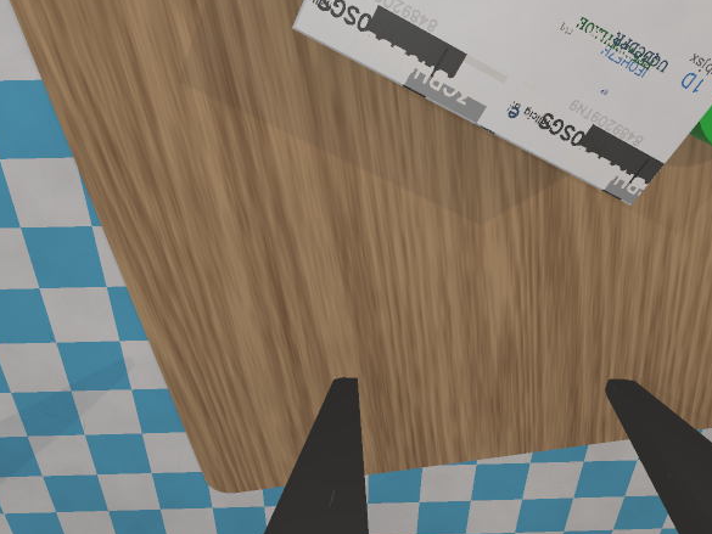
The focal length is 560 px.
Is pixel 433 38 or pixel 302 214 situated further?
pixel 302 214

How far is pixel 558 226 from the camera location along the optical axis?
0.295 m

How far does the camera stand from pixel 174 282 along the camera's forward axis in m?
0.297

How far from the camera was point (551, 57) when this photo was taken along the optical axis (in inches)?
8.09

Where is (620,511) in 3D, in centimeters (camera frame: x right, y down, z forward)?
(18.9, 17.6, 41.1)

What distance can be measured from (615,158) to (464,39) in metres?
0.079

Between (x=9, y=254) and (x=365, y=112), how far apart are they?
7.84 inches

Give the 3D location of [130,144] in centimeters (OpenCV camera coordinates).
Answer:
(-10.7, -5.8, 26.0)

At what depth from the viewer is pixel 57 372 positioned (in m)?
0.323

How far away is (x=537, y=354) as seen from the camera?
335mm

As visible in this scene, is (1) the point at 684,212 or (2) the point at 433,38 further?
(1) the point at 684,212

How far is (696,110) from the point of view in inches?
8.60

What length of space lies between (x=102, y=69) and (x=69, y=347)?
161 millimetres

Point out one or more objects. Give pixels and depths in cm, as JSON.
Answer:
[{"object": "box", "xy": [548, 37], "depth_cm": 20.2}]

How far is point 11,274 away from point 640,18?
31.2 centimetres

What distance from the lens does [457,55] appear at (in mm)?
203

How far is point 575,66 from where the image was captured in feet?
0.680
